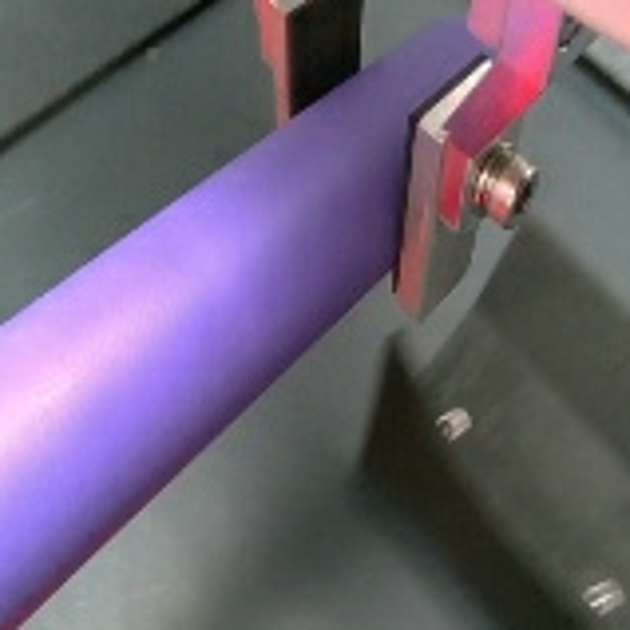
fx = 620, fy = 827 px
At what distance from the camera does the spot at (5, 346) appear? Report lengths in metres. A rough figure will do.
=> 0.10 m
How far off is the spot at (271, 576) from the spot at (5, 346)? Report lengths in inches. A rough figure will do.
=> 7 in
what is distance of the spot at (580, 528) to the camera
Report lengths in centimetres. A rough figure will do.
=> 25 cm
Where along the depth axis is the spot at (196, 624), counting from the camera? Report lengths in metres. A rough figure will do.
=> 0.23 m
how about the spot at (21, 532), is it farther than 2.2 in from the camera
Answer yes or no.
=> yes
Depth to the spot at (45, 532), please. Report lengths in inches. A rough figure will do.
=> 4 in
